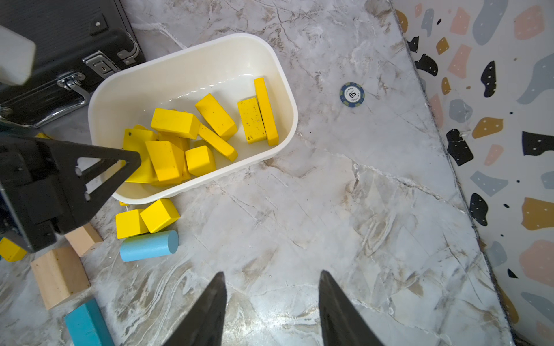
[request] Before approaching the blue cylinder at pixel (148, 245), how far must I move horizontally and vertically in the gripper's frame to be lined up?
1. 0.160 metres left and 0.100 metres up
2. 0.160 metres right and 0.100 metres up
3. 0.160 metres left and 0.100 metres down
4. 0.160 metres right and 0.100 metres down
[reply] 3
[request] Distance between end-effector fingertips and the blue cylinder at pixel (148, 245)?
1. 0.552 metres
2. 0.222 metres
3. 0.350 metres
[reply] 2
